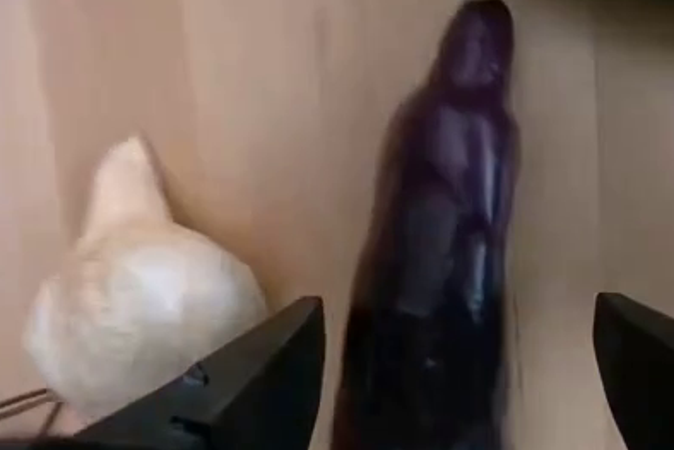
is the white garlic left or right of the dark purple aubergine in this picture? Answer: left
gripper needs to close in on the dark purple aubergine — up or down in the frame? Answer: up
